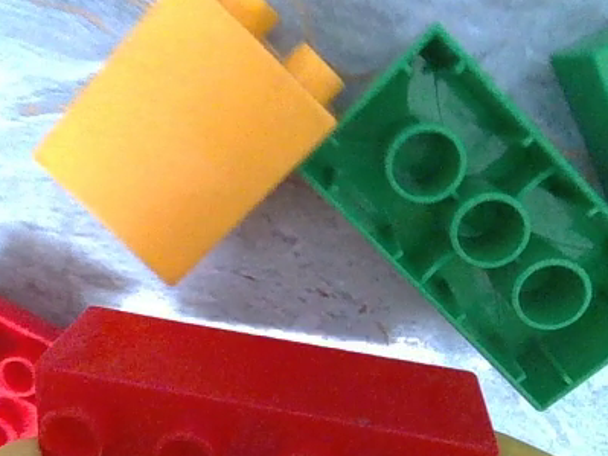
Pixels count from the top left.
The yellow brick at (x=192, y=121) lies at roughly 9 centimeters from the camera.
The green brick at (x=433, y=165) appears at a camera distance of 11 centimeters.
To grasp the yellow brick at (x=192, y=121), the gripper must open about 4 centimeters.
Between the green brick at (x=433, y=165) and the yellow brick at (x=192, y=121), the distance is 5 centimeters.
